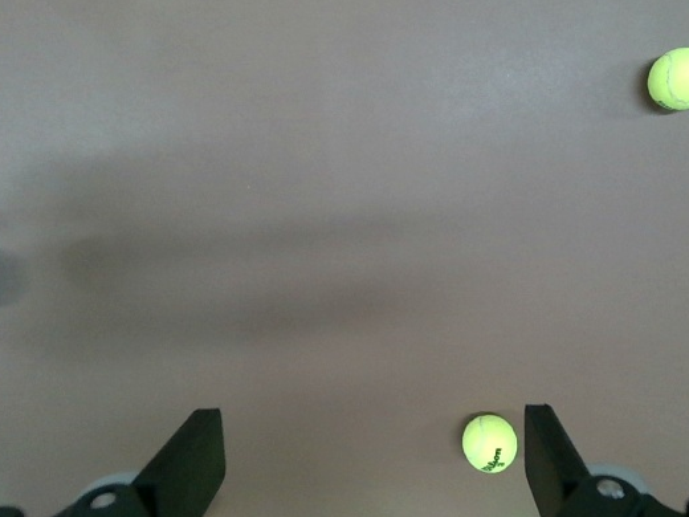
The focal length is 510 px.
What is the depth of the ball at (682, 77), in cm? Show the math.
True size ~ 6.5 cm
Endpoints: (682, 48), (682, 109)
Size in the image = 109 - 48 = 61 px
Depth = focal length * true size / size in the image = 510 * 6.5 / 61 = 54.3 cm
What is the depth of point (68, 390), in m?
0.704
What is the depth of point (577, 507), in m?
0.101
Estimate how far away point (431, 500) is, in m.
0.708
